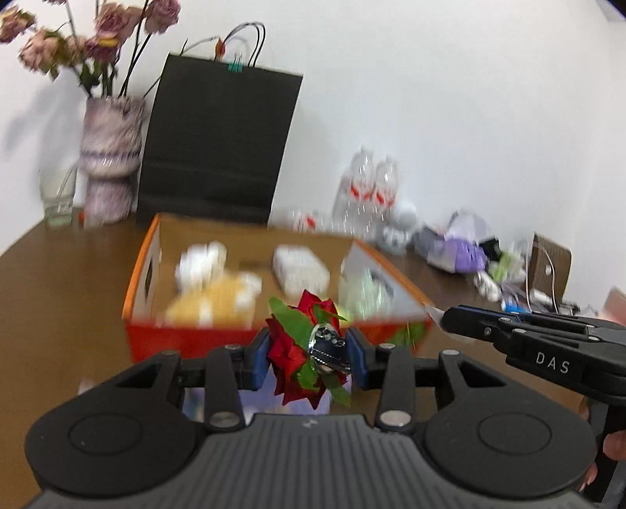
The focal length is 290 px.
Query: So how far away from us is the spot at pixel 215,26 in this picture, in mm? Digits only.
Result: 433
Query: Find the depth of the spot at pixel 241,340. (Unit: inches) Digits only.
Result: 9.1
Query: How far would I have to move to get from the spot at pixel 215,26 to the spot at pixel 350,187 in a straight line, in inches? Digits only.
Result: 18.8
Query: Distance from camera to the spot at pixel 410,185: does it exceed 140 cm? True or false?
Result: False
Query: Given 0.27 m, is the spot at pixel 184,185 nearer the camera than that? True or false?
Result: False
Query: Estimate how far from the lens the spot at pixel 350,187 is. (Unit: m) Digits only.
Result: 0.645
